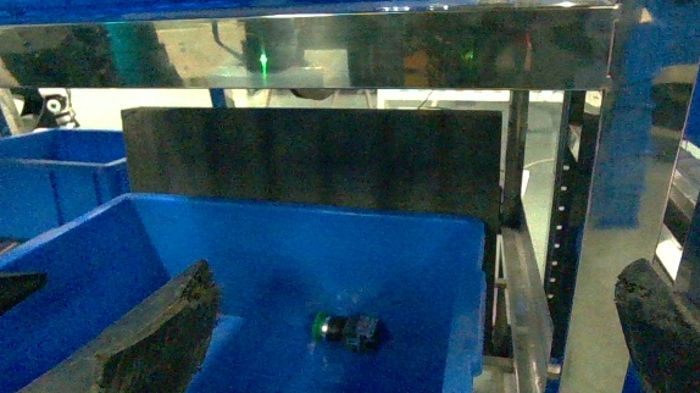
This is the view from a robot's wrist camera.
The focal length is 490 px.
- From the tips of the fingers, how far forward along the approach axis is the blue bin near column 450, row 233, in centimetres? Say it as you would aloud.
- Thirty-six centimetres.
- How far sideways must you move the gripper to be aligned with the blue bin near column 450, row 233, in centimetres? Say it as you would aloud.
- Right: seven centimetres.
